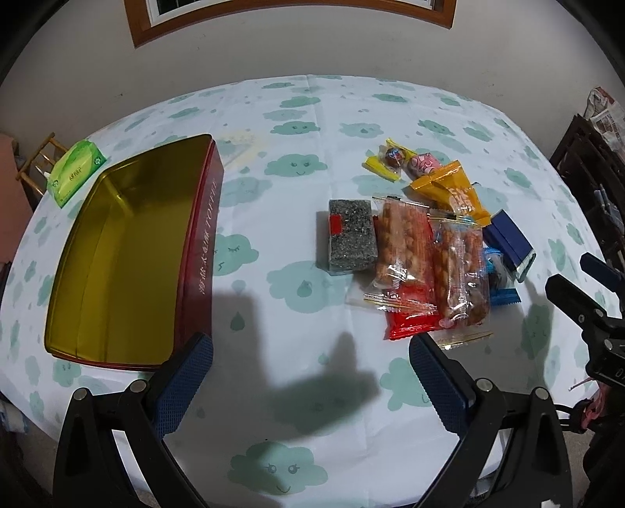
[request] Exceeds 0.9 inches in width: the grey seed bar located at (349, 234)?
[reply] Yep.
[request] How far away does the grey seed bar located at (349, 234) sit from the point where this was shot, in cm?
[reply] Roughly 18.1 centimeters.
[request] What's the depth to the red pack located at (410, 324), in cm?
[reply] Roughly 16.1 centimeters.
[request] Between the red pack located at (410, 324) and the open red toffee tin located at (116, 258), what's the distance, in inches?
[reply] Roughly 11.7 inches.
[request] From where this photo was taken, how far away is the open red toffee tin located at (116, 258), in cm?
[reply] Roughly 20.6 centimeters.
